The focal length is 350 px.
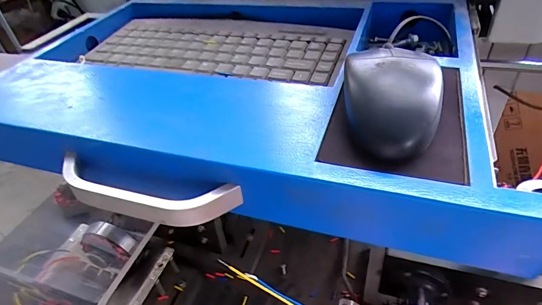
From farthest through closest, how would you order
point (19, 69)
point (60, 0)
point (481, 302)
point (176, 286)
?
point (60, 0), point (176, 286), point (481, 302), point (19, 69)

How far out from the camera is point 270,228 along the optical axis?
0.616 m

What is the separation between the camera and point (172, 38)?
15.92 inches

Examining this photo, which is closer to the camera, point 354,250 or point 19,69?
point 19,69

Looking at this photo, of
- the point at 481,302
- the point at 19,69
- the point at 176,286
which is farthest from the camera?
the point at 176,286

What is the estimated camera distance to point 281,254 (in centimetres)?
57.3

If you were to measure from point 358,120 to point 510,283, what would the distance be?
32.5 cm

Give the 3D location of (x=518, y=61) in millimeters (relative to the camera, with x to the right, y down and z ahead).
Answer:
(315, -116, 447)

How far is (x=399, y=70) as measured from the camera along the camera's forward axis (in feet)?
0.694

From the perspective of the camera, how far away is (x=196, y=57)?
0.366 m

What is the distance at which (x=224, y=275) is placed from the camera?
0.562 metres

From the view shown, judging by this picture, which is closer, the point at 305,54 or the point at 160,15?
the point at 305,54

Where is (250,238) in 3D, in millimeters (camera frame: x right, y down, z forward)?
(-35, 144, 585)

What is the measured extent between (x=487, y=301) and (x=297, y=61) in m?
0.357

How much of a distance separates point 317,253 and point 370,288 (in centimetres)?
9.7

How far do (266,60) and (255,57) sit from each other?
0.046 feet

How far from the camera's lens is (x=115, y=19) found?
44.6 centimetres

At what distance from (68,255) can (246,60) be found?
1.349ft

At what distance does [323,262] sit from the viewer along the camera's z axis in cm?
55.7

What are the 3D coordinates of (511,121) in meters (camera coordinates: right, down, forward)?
(0.786, -0.101, 1.146)

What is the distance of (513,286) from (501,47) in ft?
0.954

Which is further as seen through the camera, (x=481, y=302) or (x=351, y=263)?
(x=351, y=263)

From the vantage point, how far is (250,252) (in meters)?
0.575
